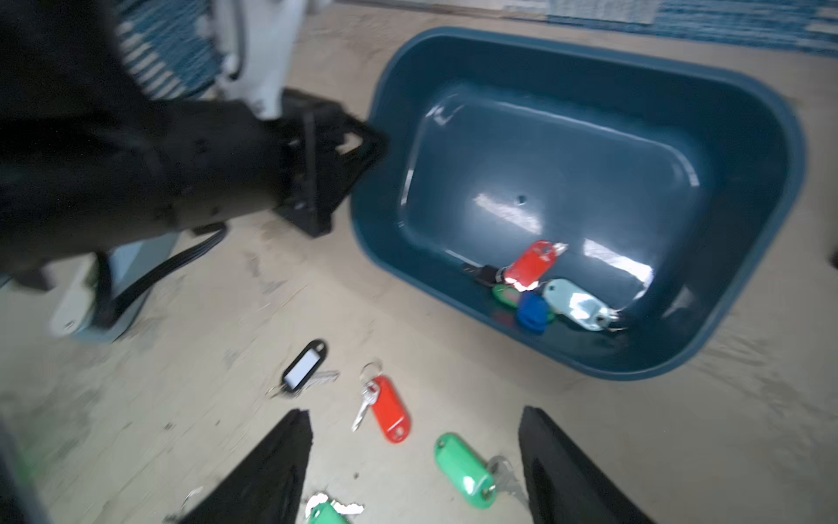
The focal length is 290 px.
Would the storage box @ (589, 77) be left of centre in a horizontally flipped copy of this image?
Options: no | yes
yes
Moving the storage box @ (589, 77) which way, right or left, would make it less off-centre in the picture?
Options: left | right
left
